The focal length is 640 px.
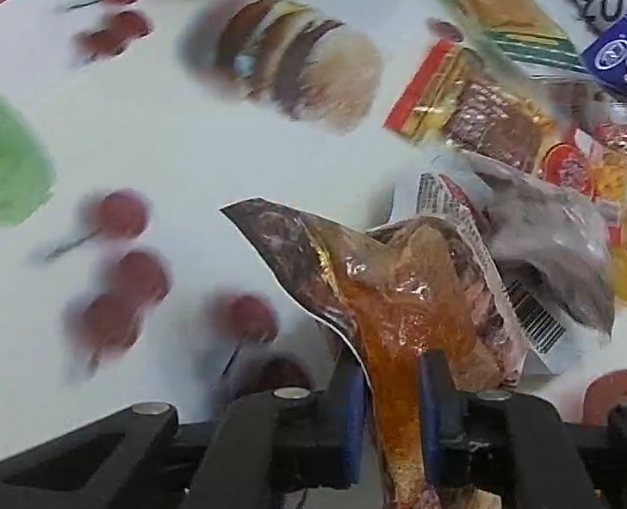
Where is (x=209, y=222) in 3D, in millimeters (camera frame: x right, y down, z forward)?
(-38, -11, 234)

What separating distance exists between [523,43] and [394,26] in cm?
9.0

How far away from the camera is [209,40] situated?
29.3 cm

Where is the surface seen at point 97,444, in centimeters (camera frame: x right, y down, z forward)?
(-3.3, 2.9, 9.0)

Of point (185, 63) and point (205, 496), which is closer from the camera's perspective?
point (205, 496)

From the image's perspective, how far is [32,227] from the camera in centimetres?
20.2

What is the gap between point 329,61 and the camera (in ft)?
1.040

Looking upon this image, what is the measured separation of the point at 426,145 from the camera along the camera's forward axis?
306 mm

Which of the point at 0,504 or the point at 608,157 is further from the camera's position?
the point at 608,157

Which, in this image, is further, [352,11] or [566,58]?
[566,58]

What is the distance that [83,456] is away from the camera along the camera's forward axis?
3.46 inches

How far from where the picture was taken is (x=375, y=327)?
0.151m

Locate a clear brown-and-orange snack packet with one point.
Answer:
[394, 295]

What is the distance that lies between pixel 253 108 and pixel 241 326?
11.0 centimetres

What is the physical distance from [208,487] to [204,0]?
0.929ft

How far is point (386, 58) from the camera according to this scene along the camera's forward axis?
335 millimetres

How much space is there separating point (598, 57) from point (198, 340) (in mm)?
357

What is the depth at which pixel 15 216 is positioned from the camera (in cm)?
20.1
